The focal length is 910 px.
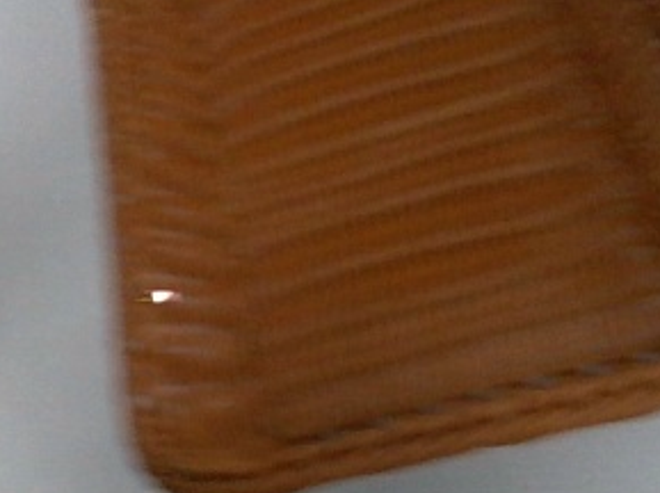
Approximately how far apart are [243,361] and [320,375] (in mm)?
34

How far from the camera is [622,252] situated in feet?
1.27

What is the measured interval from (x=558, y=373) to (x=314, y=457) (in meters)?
0.11

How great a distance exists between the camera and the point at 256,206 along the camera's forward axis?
1.401 ft

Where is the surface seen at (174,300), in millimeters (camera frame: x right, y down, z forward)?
(-65, 23, 376)

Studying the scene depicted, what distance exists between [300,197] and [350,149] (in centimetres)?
3.4

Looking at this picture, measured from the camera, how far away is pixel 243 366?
1.272 feet

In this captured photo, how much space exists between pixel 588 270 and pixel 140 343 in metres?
0.18

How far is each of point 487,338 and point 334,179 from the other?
0.346ft

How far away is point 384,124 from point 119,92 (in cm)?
12.4

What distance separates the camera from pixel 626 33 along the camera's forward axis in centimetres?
38.8

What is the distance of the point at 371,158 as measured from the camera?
1.411 ft

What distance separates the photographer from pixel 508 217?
1.326 ft

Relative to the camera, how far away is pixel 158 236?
386 millimetres

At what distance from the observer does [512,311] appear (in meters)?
0.38

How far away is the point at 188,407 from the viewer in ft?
1.15

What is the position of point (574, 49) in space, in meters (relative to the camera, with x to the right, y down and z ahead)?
(0.108, -0.088, 0.428)

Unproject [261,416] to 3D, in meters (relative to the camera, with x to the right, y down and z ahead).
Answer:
(-0.029, 0.071, 0.376)
